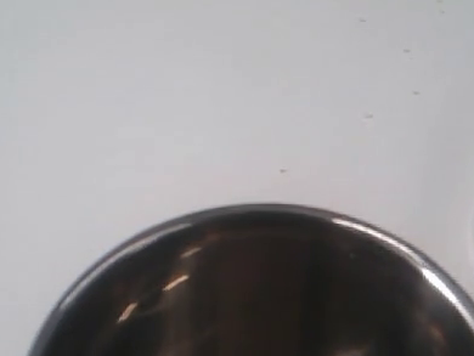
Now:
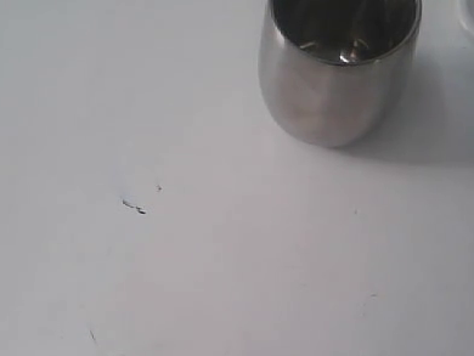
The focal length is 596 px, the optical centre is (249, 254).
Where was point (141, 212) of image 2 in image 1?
out of view
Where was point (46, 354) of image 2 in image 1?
out of view
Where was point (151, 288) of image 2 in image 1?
out of view
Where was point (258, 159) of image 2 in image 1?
out of view
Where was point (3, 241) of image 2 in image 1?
out of view
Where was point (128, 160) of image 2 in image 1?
out of view
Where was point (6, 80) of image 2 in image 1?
out of view
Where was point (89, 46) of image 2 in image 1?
out of view
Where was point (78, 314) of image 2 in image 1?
out of view
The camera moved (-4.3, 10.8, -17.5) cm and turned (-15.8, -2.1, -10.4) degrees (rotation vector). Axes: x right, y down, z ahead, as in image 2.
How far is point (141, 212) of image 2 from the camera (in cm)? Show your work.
Match in image 1: out of view, so can't triangulate
Depth ≈ 30.4 cm
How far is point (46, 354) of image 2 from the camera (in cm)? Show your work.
Match in image 1: out of view, so can't triangulate
Depth ≈ 27.5 cm
